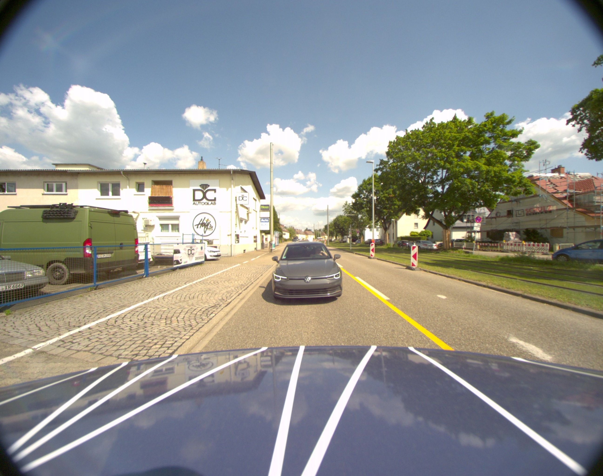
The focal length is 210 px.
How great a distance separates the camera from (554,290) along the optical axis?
6.54 metres

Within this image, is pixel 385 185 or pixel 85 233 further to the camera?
pixel 385 185

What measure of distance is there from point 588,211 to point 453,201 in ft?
54.4

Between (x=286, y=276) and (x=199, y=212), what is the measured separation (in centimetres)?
1564

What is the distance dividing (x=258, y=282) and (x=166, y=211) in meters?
14.3

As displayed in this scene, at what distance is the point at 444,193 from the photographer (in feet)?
73.8

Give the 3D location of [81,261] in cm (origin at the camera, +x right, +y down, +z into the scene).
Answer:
(-689, 67, 659)

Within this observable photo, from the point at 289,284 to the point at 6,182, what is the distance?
2872 centimetres

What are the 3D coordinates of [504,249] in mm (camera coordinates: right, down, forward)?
(22877, 1036, 23982)

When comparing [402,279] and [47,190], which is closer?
[402,279]

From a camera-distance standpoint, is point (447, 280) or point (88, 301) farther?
point (447, 280)

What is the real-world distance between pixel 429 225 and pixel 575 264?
41.5 meters

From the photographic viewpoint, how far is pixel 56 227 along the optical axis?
21.8 ft

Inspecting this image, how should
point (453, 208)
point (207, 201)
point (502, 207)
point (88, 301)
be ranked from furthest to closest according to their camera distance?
point (502, 207)
point (453, 208)
point (207, 201)
point (88, 301)

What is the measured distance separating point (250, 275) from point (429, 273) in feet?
26.7

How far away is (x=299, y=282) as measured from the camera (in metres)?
4.83

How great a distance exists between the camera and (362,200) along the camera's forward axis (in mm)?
38879

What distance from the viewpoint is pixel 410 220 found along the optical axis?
59.7 m

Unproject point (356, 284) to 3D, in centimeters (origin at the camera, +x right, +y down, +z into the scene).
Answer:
(194, 160, 765)

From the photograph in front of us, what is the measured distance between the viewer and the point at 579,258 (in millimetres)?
11735

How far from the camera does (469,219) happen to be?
35986 millimetres

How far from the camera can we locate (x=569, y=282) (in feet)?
25.8

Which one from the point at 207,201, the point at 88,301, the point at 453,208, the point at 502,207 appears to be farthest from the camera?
the point at 502,207
